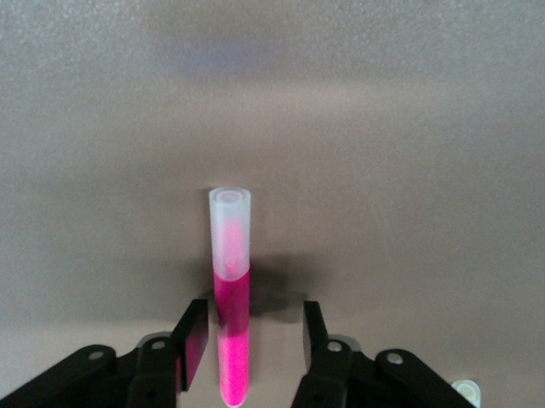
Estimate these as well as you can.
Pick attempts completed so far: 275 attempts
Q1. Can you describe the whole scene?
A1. A slim, rounded-ended object, vivid pink below and cloudy white at the top, sits between the black fingers of a gripper. The background is a plain greyish-beige surface with soft shadows. Part of a small white round item shows near the bottom right corner.

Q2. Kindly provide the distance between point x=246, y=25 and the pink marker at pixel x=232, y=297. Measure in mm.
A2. 106 mm.

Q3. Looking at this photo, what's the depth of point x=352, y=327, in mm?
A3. 173 mm.

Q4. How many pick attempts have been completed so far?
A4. So far, 275 attempts have been completed.

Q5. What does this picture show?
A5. A slim tube-shaped object, bright pink with a pale translucent top, lies between two black gripper fingers on a plain surface.

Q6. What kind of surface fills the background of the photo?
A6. A plain, greyish-beige surface

